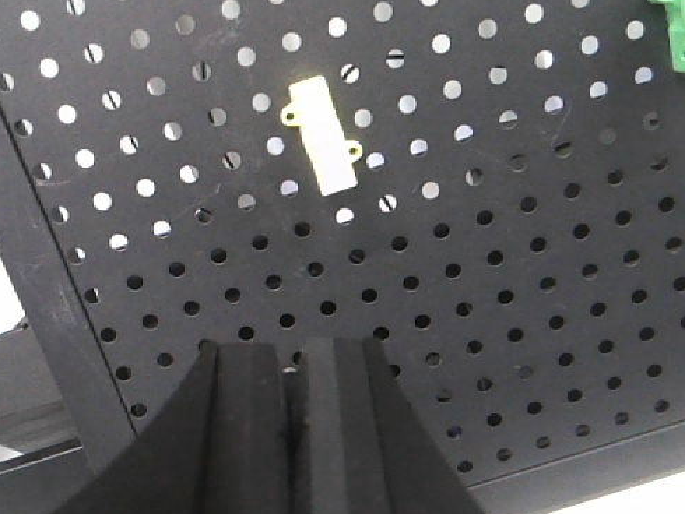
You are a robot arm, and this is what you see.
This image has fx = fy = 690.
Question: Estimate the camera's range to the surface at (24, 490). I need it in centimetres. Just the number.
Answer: 28.8

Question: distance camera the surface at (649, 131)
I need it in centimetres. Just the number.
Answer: 24.0

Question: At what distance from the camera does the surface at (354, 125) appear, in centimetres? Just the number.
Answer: 22.8

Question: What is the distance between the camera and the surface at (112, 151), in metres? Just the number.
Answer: 0.220

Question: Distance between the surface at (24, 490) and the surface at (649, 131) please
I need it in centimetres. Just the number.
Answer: 27.8

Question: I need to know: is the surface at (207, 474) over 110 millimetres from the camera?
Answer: No.

